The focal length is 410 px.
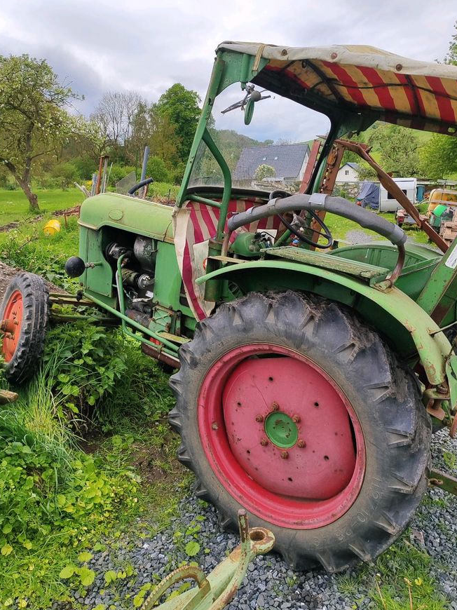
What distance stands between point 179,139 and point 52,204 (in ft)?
29.5

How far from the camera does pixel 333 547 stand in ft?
5.85

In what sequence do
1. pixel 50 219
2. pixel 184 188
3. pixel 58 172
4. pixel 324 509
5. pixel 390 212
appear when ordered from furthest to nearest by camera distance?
1. pixel 58 172
2. pixel 390 212
3. pixel 50 219
4. pixel 184 188
5. pixel 324 509

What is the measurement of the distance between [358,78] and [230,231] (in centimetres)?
100

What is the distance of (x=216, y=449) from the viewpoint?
7.20 feet

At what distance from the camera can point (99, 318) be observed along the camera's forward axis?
3379 millimetres

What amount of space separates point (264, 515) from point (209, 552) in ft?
1.10

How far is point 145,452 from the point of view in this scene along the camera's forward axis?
108 inches

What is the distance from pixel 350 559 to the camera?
1.79 m

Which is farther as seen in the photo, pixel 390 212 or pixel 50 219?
pixel 390 212

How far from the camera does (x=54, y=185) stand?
26630 millimetres

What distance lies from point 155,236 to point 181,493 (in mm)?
1710

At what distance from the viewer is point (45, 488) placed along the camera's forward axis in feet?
7.43

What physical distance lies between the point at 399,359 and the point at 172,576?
1.25m

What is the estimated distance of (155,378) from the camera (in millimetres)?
3561

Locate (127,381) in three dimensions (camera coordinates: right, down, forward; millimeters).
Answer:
(-788, 597, 3257)

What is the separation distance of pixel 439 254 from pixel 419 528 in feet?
5.53

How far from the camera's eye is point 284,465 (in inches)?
81.6

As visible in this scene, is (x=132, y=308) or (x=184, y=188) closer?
(x=184, y=188)

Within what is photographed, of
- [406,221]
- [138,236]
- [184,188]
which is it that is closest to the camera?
[184,188]

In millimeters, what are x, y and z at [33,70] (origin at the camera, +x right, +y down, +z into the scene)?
(-6501, -7809, 13965)

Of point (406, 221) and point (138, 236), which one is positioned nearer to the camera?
point (138, 236)

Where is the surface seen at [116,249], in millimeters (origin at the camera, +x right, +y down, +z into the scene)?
(-906, -448, 3358)
